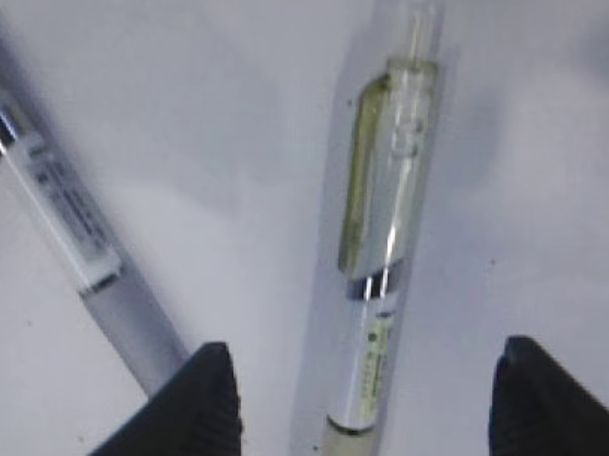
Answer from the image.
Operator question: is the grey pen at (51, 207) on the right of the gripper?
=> no
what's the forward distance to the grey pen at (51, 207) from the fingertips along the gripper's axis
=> 0.050 m
